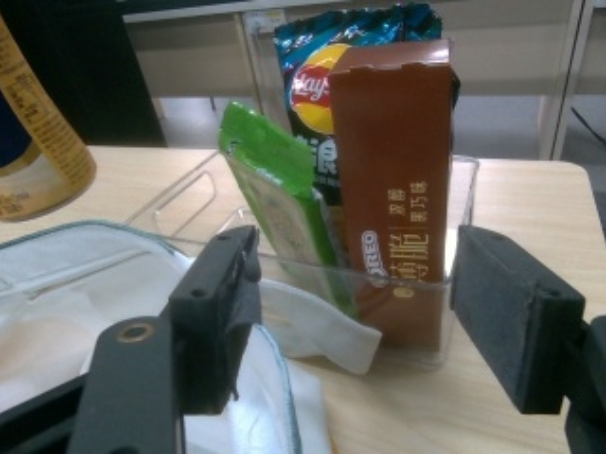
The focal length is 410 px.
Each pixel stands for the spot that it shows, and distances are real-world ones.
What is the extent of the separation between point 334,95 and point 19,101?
141 mm

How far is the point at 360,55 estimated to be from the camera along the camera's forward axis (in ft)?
0.620

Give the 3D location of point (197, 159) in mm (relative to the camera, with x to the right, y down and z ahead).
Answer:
(-155, -100, 617)

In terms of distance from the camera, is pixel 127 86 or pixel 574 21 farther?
pixel 127 86

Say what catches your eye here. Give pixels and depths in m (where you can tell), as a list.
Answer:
- green packet (283,203): 0.242 m
- blue chip bag (324,65)
- brown box (396,178): 0.198 m

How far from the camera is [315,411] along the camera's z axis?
0.802ft

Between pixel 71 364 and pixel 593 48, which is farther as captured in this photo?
pixel 593 48

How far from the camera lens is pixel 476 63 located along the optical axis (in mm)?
1394

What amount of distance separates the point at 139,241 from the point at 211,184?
35.4 centimetres

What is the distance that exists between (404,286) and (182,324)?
18.2cm

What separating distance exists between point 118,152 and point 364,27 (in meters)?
0.552

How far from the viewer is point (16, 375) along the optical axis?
0.294m

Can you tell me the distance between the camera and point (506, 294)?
0.076 m

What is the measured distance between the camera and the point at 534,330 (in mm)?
69

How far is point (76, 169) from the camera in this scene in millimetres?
215

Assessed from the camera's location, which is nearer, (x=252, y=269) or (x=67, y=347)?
(x=252, y=269)

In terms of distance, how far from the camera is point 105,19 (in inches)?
52.50

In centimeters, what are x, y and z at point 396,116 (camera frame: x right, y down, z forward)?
(4.1, -4.9, 18.0)
